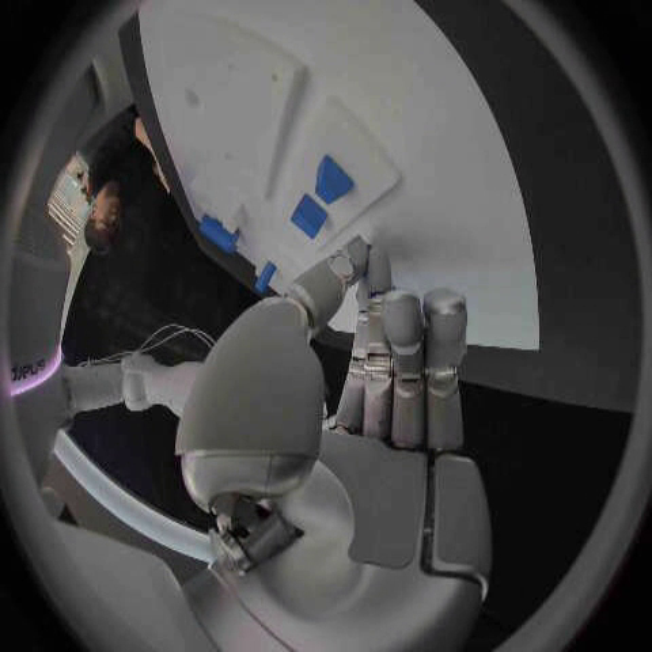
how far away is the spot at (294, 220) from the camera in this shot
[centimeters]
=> 12.1 centimeters
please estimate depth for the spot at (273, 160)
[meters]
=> 0.107 meters
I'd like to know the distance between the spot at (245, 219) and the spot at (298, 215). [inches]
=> 5.4 inches
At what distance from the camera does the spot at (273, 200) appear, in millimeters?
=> 154 millimeters
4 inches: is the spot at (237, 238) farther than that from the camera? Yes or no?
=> yes
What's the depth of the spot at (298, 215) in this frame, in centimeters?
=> 11.5 centimeters
